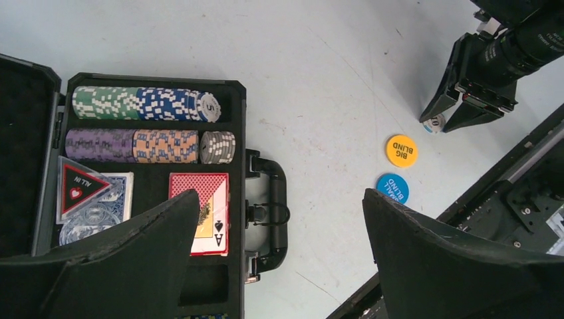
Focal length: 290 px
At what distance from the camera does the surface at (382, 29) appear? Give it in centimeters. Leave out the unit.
47.5
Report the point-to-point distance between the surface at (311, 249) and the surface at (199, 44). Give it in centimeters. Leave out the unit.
33.8
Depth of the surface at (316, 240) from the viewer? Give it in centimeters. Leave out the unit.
39.3
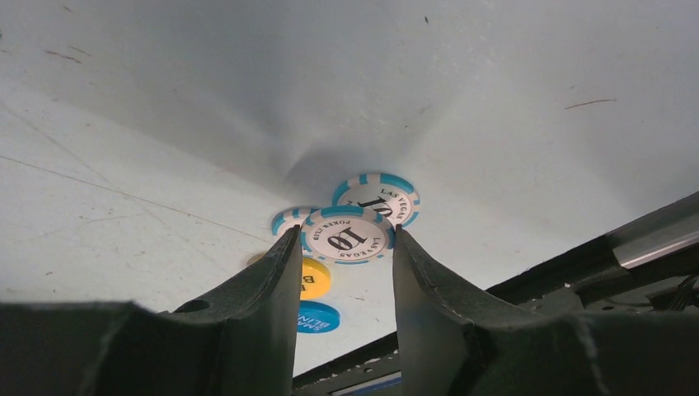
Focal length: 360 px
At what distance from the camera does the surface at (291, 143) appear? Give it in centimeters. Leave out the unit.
13.8
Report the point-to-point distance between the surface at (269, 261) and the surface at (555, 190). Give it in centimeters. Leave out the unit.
12.4
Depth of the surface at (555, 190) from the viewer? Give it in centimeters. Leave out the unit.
15.2
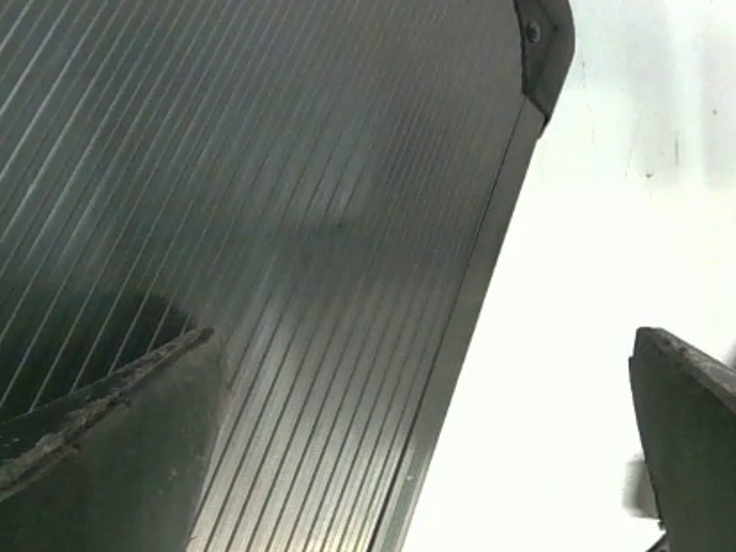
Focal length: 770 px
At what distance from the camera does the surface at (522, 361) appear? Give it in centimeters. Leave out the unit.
39.1
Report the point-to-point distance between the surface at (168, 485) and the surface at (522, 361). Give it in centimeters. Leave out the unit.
28.7
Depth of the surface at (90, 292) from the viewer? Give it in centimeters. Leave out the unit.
13.4
